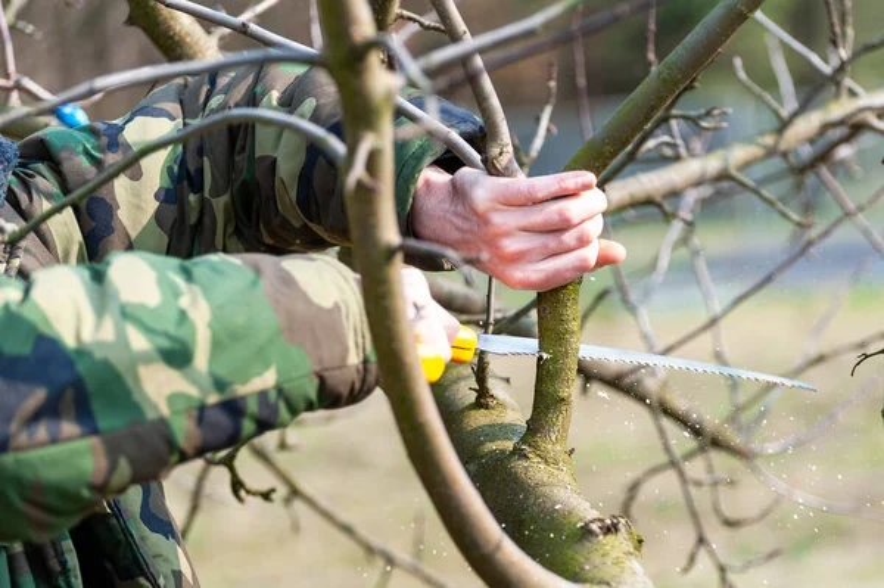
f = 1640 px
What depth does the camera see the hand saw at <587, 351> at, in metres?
Maybe 1.27 m.
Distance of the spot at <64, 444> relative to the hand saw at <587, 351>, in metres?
Somewhere around 0.44 m.
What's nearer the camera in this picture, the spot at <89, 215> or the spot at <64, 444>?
The spot at <64, 444>, I think.
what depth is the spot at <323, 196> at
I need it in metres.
1.32 m, roughly.
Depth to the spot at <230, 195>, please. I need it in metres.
Maybe 1.41 m.
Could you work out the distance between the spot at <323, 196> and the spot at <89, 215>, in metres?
Roughly 0.21 m in a straight line.
